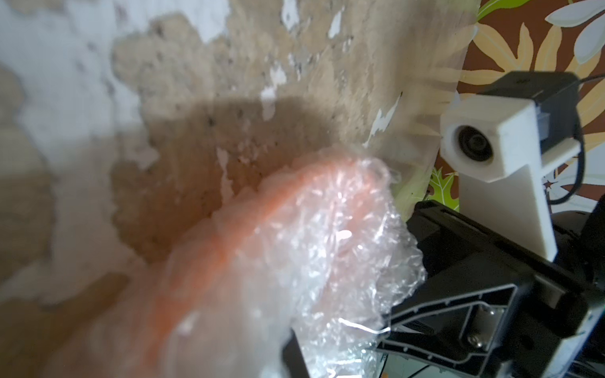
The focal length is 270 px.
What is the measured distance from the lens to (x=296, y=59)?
0.076 meters

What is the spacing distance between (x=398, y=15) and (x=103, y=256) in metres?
0.152

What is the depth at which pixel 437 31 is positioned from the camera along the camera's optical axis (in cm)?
22.4

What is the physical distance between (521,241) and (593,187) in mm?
500

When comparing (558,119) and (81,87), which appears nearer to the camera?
(81,87)

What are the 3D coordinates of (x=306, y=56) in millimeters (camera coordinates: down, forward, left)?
(-36, 80, -1)

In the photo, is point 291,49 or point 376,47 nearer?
point 291,49

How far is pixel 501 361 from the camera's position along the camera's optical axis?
0.479 feet

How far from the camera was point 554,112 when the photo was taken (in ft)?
0.424

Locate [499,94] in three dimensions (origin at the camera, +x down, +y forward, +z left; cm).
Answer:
(-4.3, 14.1, -9.5)

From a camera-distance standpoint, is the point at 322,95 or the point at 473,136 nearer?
the point at 322,95

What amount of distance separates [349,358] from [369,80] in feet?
0.371

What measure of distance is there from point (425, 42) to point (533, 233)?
0.437 feet

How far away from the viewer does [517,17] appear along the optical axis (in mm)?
500

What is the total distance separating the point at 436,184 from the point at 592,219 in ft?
1.371

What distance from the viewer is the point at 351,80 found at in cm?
11.2

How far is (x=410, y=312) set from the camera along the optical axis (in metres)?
0.132

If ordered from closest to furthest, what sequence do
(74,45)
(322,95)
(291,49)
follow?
(74,45)
(291,49)
(322,95)

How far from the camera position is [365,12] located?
0.104 metres

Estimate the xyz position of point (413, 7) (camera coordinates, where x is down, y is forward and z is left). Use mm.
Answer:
(-92, 152, -59)

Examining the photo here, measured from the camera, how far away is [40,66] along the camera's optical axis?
0.032m

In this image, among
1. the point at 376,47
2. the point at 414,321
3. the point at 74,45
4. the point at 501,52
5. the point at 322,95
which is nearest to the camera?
the point at 74,45

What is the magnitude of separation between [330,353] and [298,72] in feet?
0.306
